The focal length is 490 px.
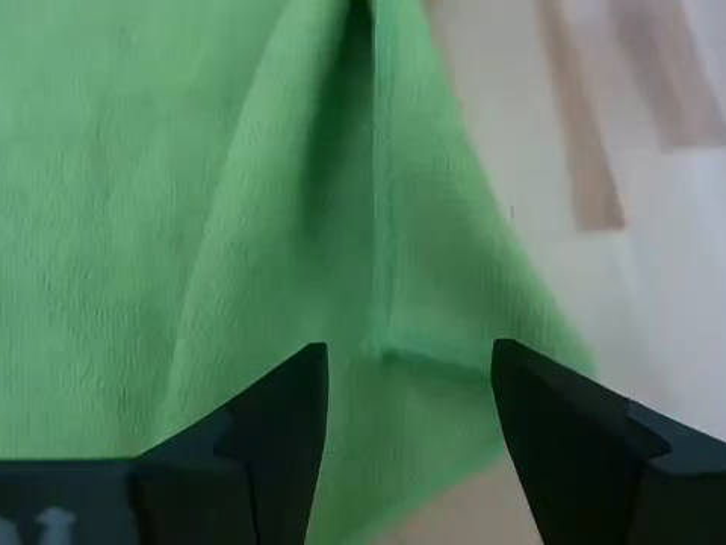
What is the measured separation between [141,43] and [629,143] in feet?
0.553

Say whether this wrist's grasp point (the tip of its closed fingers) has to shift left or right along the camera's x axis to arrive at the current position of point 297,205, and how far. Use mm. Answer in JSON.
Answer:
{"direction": "left", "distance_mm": 29}

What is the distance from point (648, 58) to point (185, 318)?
17.7 centimetres

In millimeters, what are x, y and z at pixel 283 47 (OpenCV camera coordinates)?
(-25, -72, 157)

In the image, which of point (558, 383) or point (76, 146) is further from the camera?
point (76, 146)

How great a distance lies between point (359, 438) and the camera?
12.7cm

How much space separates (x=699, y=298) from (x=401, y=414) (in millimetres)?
94

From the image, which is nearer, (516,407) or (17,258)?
(516,407)

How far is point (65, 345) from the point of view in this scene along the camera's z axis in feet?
0.438

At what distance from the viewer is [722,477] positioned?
4.6 cm

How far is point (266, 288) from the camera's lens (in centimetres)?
13.6

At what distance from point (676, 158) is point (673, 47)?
1.83 inches

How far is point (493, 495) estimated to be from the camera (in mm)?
124

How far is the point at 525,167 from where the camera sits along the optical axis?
0.156 m

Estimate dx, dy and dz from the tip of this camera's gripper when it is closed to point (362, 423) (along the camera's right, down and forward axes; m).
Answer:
(-0.010, 0.019, 0.019)

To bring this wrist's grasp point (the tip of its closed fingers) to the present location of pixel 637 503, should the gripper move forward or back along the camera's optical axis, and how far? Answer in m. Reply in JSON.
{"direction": "back", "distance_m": 0.051}

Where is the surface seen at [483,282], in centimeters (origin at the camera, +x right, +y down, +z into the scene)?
(3.3, 0.3, 13.6)

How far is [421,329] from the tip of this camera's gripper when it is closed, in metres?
0.026

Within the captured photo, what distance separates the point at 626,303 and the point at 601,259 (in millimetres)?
15

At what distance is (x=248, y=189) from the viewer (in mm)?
140

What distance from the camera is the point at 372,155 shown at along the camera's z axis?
6.03 inches

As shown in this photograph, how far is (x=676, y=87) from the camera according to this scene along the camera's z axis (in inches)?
6.60

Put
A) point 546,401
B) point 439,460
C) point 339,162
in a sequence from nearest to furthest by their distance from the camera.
point 546,401 < point 439,460 < point 339,162

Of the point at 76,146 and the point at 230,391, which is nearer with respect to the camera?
the point at 230,391

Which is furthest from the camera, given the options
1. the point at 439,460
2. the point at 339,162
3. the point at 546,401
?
the point at 339,162

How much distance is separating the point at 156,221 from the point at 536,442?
12.0 cm

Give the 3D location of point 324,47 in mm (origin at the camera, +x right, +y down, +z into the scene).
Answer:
(-12, -72, 158)
